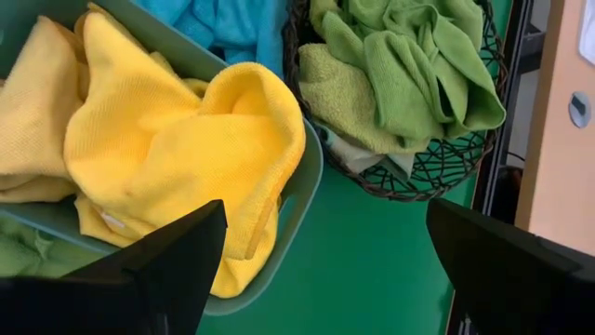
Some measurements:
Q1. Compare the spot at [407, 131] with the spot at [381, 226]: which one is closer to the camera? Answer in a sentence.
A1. That's the spot at [407, 131].

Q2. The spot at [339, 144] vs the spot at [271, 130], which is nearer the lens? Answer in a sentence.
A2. The nearer one is the spot at [271, 130].

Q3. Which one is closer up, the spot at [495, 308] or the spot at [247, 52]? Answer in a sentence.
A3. Pretty sure it's the spot at [495, 308].

